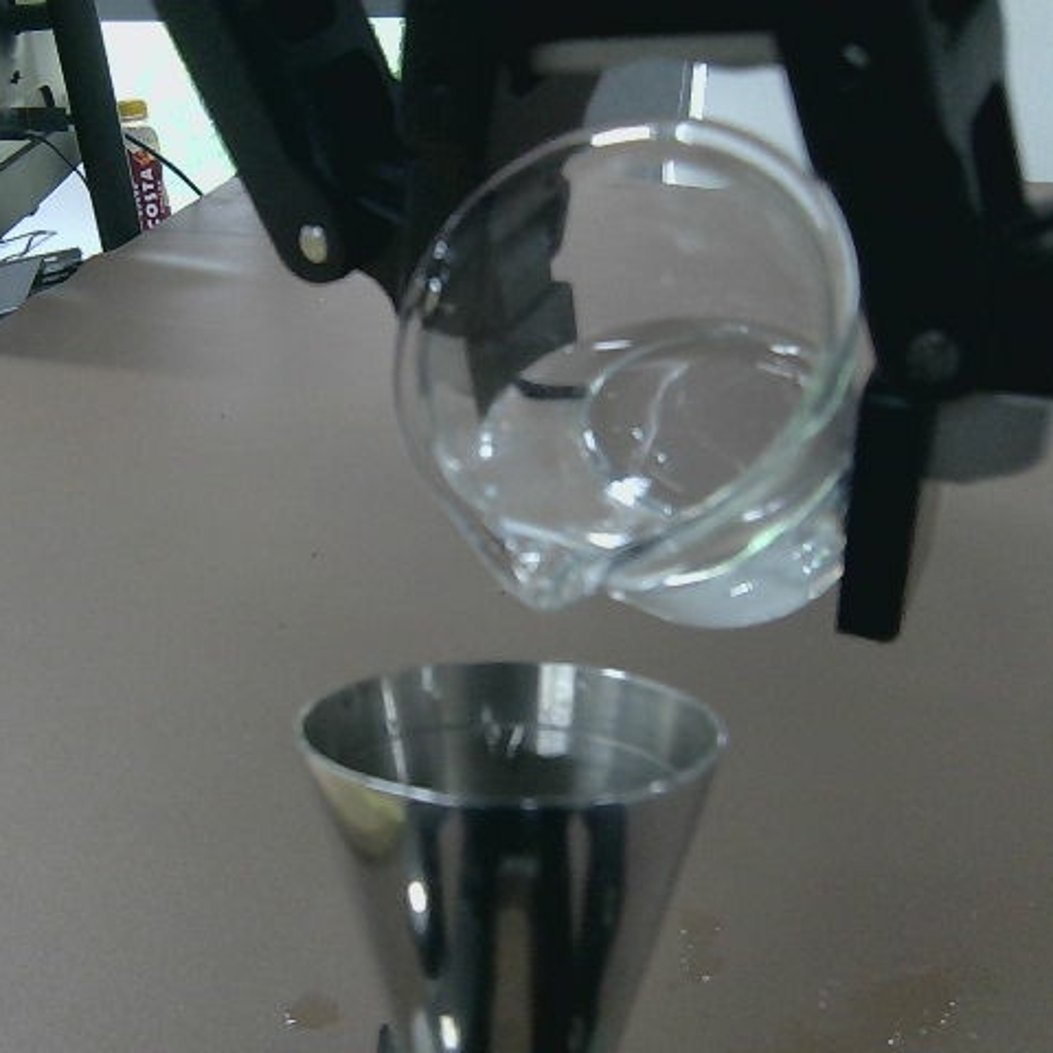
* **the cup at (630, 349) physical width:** 5.0cm.
